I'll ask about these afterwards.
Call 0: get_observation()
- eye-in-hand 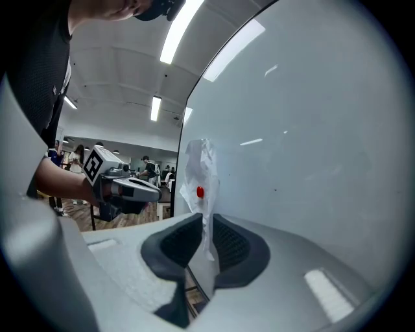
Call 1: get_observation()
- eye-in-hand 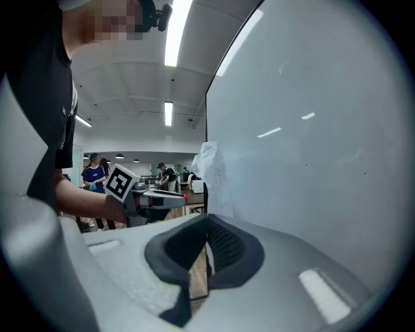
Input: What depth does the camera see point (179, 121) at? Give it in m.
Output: Judging by eye, point (179, 121) is 4.09 m from the camera.
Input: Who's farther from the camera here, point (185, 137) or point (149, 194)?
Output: Comparing point (185, 137) with point (149, 194), the object at greater depth is point (185, 137).
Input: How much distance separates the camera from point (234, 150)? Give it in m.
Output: Point (234, 150) sits 0.29 m from the camera.
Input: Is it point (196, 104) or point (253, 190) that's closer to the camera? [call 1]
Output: Comparing point (196, 104) with point (253, 190), the nearer to the camera is point (253, 190).
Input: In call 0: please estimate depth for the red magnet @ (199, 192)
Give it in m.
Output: Relative to the camera, the red magnet @ (199, 192) sits at a depth of 0.25 m.
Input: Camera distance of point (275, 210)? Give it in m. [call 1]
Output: From the lens, point (275, 210) is about 0.15 m away.
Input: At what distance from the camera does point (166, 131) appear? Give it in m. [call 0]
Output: The distance from the camera to point (166, 131) is 4.13 m.
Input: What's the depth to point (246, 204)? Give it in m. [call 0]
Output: Looking through the camera, point (246, 204) is about 0.13 m away.
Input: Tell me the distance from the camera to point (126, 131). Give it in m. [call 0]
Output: The scene depth at point (126, 131) is 3.20 m.
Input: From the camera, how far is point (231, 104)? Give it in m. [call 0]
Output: Point (231, 104) appears at a camera distance of 0.19 m.
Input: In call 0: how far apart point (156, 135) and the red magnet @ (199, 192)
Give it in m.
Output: The distance from point (156, 135) to the red magnet @ (199, 192) is 4.53 m.
